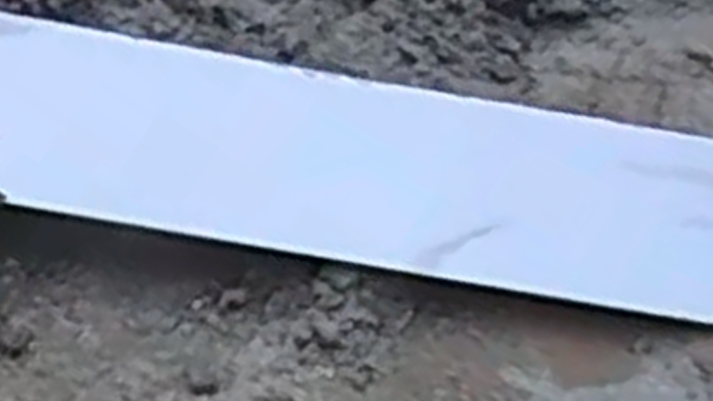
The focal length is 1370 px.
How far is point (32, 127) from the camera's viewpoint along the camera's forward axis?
68.2 cm

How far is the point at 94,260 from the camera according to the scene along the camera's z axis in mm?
700

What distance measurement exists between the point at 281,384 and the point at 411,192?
11.8 centimetres

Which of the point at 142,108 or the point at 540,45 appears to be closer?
the point at 142,108

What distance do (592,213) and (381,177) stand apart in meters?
0.11

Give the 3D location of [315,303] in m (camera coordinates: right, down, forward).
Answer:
(-0.021, 0.052, 0.693)

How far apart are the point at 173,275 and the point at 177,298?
0.045 feet

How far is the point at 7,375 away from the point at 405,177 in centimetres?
22.2

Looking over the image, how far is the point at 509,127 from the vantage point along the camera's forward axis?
724mm

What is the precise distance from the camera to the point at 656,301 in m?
0.70

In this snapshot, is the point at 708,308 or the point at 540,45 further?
the point at 540,45

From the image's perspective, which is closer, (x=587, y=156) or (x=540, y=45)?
(x=587, y=156)

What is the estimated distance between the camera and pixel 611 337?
699mm

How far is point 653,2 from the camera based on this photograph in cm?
85.2

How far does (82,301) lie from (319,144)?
0.475 ft

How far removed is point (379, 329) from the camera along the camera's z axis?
2.278ft

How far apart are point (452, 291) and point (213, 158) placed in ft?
0.46

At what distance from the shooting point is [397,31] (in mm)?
807

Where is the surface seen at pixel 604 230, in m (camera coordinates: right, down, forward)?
(0.128, 0.016, 0.709)

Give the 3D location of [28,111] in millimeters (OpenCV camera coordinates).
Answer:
(-165, -45, 683)

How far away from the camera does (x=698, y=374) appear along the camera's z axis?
697 mm
